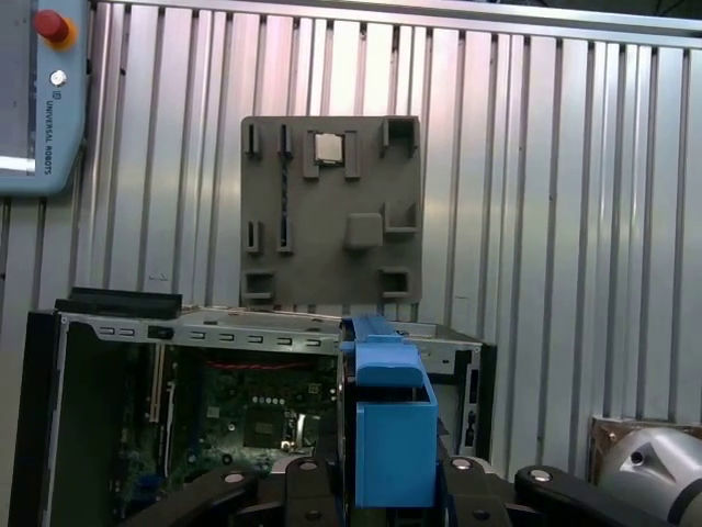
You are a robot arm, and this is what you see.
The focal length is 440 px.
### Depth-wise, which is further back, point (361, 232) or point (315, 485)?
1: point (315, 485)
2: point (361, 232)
2

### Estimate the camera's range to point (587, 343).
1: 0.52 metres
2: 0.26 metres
1

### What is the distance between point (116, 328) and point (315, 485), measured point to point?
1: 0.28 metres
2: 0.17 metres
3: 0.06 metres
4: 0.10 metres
1

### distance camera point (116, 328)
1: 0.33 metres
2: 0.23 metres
1

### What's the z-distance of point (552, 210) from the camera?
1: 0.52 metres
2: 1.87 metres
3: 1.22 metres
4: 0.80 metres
1

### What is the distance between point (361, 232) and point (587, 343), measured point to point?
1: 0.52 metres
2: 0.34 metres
2

